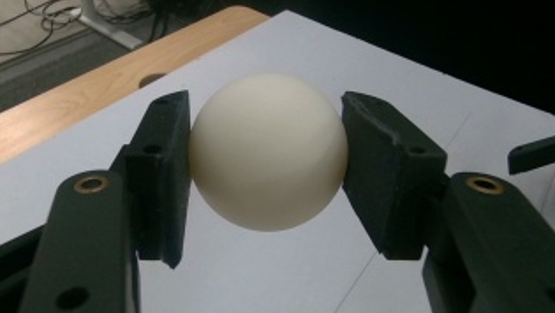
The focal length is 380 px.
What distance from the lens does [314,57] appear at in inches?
20.18

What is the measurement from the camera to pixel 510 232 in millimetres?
68

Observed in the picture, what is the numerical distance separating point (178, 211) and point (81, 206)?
2.4 centimetres

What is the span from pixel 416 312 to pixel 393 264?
0.122 ft

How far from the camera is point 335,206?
0.336 metres

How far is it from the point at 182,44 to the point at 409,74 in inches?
12.34

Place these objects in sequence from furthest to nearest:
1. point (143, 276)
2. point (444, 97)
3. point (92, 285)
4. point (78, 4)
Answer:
point (78, 4)
point (444, 97)
point (143, 276)
point (92, 285)

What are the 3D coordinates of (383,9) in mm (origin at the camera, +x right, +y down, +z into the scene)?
(323, -454, 1210)

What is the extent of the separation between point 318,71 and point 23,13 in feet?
6.898

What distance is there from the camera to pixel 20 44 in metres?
1.688

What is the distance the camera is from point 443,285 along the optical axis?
78 millimetres

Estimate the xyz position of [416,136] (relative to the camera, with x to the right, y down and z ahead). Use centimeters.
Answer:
(3.1, -0.5, 9.0)

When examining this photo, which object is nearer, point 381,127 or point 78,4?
point 381,127

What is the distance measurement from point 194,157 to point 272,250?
20.6 centimetres

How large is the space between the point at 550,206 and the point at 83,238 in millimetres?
415

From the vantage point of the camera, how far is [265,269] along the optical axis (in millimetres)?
283

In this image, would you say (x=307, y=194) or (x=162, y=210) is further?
(x=307, y=194)

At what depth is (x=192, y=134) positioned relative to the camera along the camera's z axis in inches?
4.18

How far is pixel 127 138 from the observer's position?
1.197ft

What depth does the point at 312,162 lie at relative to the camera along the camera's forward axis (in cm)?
10.2

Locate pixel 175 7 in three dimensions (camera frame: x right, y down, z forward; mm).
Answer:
(-550, -800, 2004)

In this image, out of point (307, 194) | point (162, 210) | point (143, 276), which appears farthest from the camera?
point (143, 276)

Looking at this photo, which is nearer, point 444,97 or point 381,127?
point 381,127
